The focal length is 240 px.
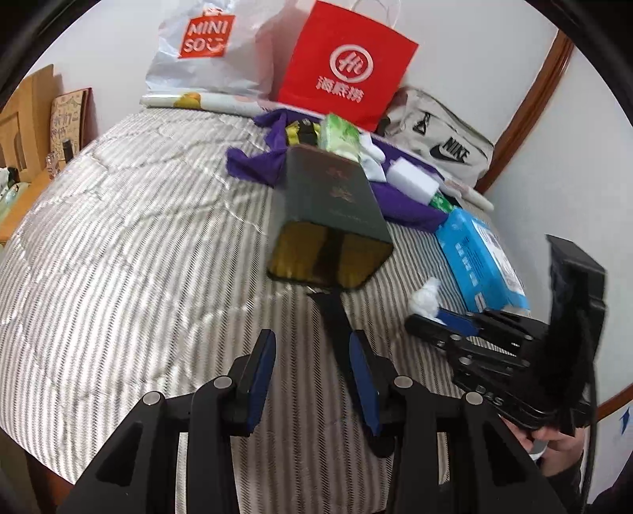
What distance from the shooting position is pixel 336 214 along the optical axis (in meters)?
0.152

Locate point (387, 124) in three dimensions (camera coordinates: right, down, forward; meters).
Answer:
(0.177, -0.355, 0.473)

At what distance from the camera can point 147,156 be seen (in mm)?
219

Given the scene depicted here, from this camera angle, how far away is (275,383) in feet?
0.457

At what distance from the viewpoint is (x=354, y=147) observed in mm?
278

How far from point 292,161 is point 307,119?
0.810ft

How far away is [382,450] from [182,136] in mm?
414

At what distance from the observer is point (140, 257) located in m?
0.151

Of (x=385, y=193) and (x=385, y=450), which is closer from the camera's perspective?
(x=385, y=450)

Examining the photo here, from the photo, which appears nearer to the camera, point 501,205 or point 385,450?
point 385,450

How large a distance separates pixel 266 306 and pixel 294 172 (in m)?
0.101

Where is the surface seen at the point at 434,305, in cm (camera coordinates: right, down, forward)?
(10.4, 2.6, 18.8)

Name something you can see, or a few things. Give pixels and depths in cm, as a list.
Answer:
- dark green tin [332, 222]: 14.6 cm
- striped bedcover [131, 245]: 15.3 cm
- black strap [332, 316]: 18.2 cm

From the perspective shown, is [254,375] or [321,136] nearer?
[254,375]

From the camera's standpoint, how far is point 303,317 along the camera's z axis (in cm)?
17.4

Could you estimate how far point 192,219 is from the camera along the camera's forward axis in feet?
0.624

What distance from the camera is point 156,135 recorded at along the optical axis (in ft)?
0.819

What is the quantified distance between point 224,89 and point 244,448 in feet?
1.594
